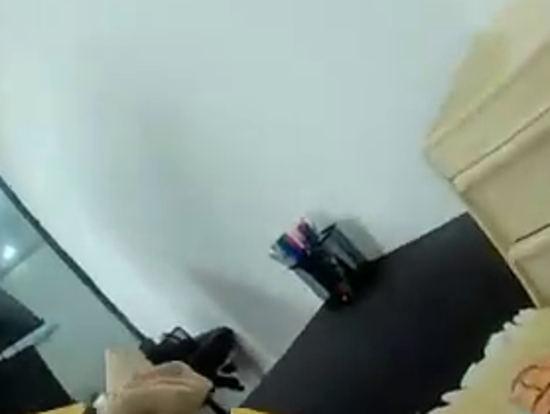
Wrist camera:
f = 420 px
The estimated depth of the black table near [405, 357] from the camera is 350mm.
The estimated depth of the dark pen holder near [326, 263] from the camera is 596mm.
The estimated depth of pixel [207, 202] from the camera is 866mm.
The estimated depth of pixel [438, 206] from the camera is 517mm.
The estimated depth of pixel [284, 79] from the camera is 536mm.
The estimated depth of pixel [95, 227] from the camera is 1496mm.
